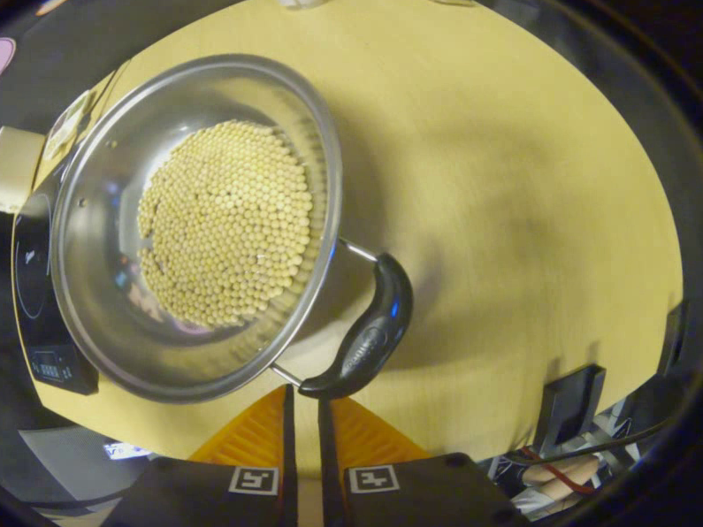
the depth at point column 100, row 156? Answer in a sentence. In camera coordinates, point column 100, row 156 has a depth of 0.172 m.
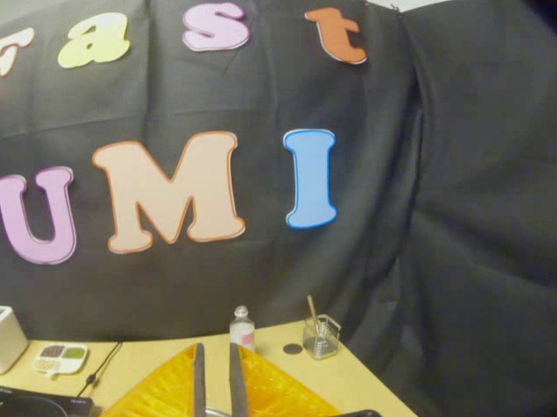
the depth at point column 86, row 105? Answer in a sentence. In camera coordinates, point column 86, row 105 has a depth of 0.585 m.
